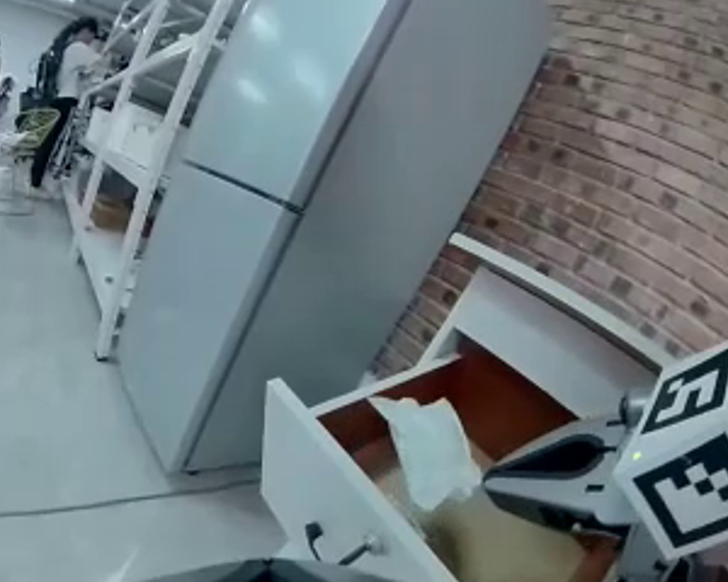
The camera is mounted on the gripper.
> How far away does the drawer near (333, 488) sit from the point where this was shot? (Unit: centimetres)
About 23.0 cm from the camera.
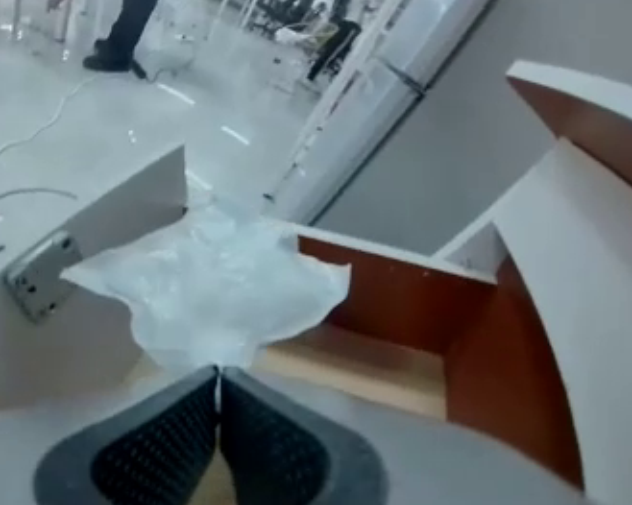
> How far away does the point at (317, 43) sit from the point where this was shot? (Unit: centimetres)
About 231.3 cm from the camera.
